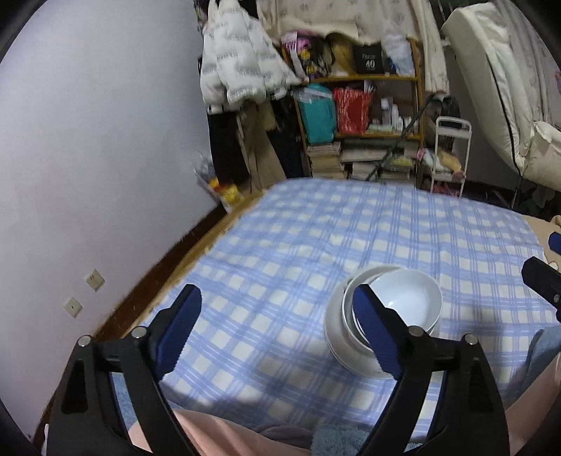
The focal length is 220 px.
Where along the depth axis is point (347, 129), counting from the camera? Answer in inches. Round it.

41 inches.

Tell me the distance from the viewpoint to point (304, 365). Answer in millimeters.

264 millimeters.

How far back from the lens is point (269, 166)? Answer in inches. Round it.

49 inches.

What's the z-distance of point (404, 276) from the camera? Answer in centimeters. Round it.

25 centimeters.

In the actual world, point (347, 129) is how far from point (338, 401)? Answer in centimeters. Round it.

116 centimeters.

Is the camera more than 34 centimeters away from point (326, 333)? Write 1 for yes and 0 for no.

0

